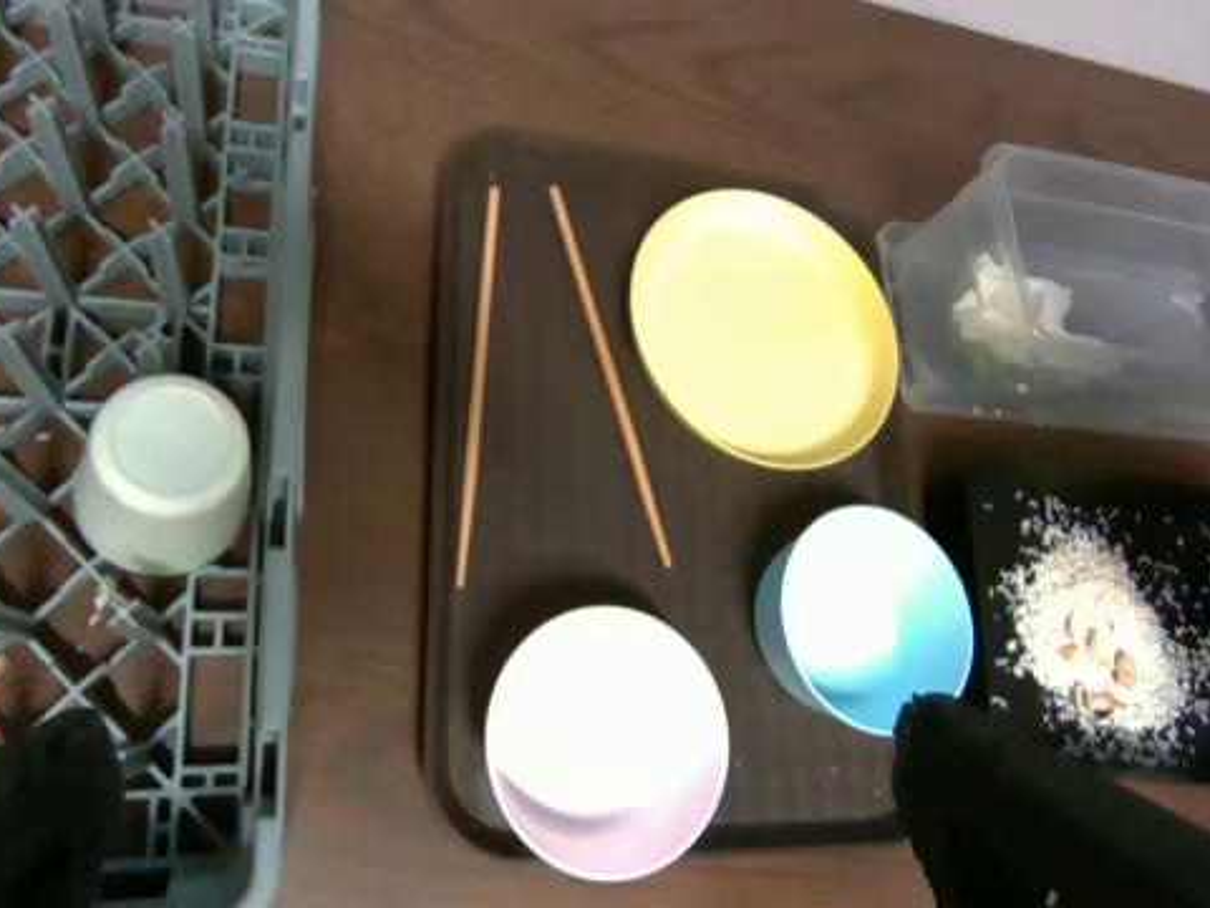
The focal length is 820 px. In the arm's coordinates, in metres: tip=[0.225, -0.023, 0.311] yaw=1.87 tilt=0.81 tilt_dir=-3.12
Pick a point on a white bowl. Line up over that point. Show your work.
White bowl: at (162, 475)
Spot straight below the gripper: (305, 726)
Gap right in the image ≈ -0.066 m
Gap up in the image ≈ 0.088 m
Image right, in the arm's axes = (cos(yaw), sin(yaw)) = (cos(1.87), sin(1.87)) = (-0.295, 0.956)
Image up, in the arm's axes = (-sin(yaw), cos(yaw)) = (-0.956, -0.295)
Move = gap right · image right + gap up · image up = -0.066 · (-0.295, 0.956) + 0.088 · (-0.956, -0.295) = (-0.065, -0.089) m
Target = tip + move = (0.225, -0.023) + (-0.065, -0.089) = (0.160, -0.112) m
Length of the move = √((-0.065)² + (-0.089)²) = 0.110 m
Already lined up (within 0.02 m)? 0.110 ≥ 0.02, so no
